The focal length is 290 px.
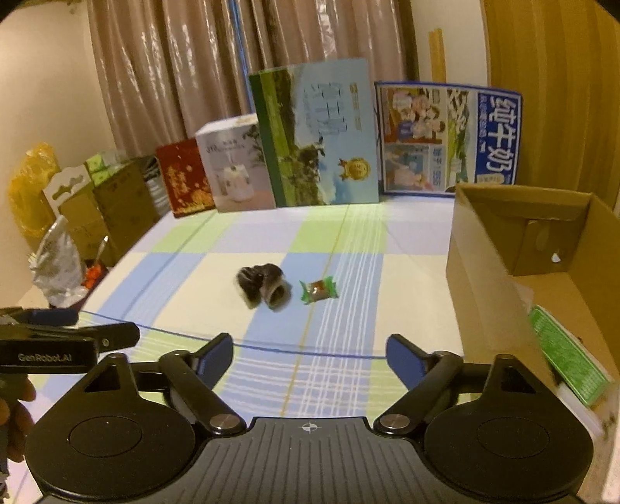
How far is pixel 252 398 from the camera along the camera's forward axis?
256mm

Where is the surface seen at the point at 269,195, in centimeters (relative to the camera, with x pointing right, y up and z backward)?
(-7.6, 14.0, -54.6)

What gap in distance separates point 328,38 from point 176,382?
1389 mm

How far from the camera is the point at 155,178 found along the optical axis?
1.28m

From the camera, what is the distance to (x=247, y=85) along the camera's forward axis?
1.17 meters

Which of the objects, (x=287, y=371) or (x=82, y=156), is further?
(x=82, y=156)

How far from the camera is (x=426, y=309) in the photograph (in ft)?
1.02

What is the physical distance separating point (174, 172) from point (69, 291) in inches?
29.09

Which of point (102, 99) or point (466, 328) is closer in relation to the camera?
point (466, 328)

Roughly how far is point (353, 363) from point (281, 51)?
136.2 centimetres

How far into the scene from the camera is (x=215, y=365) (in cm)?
10.0

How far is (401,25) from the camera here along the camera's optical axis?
35.32 inches

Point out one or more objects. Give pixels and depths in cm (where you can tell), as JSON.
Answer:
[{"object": "open cardboard box", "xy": [492, 248], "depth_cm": 17.6}, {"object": "green packet", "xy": [570, 361]}]

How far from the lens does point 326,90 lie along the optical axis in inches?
15.86

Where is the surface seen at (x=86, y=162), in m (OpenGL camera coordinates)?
(-1.116, 0.532, -1.074)

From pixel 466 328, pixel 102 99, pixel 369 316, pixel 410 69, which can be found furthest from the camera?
pixel 102 99

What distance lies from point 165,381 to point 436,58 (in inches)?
40.58

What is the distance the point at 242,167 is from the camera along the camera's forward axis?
51.5 centimetres
